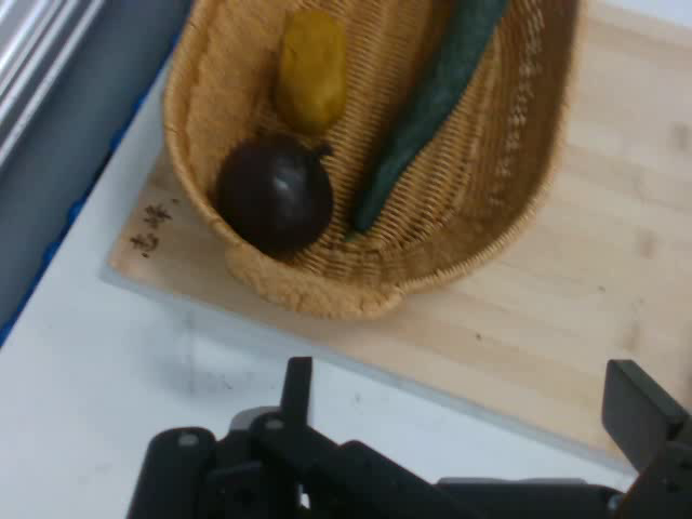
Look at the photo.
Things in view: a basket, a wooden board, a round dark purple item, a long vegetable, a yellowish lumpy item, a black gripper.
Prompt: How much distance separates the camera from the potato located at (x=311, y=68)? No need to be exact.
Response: Along the camera's viewing axis, the potato located at (x=311, y=68) is 46 cm out.

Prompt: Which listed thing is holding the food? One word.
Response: Basket

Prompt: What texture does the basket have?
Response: The basket has a woven, ribbed texture.

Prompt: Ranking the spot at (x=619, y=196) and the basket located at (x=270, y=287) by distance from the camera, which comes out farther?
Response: As for the spot at (x=619, y=196) and the basket located at (x=270, y=287), the farther away is the spot at (x=619, y=196).

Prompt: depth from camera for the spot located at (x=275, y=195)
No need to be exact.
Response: The distance between the lens and the spot located at (x=275, y=195) is 42 cm.

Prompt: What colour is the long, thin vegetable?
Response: The long vegetable is dark green.

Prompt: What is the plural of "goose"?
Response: Geese

